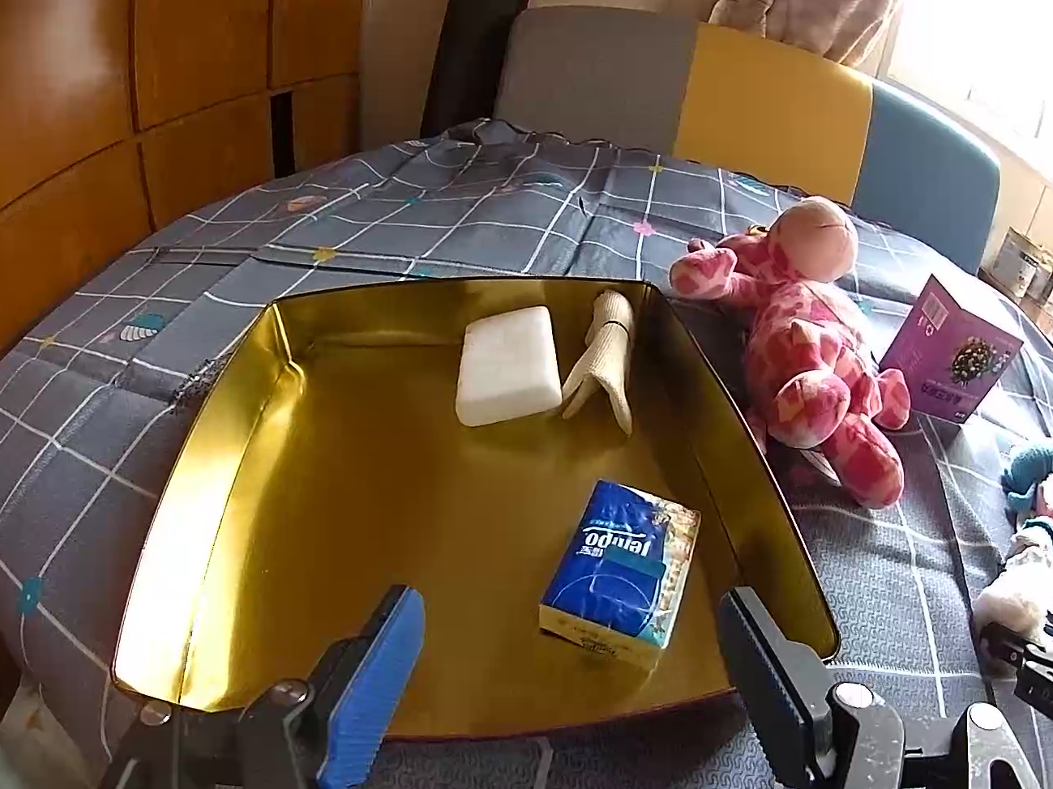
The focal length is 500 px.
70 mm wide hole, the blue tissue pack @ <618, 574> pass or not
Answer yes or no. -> Yes.
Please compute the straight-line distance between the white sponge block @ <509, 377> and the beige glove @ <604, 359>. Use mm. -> The distance is about 54 mm.
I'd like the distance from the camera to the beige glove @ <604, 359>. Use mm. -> Looks like 275 mm.
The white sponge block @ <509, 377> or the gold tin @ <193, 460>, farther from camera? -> I'd go with the white sponge block.
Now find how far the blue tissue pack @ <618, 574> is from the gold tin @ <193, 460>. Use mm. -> Just about 212 mm.
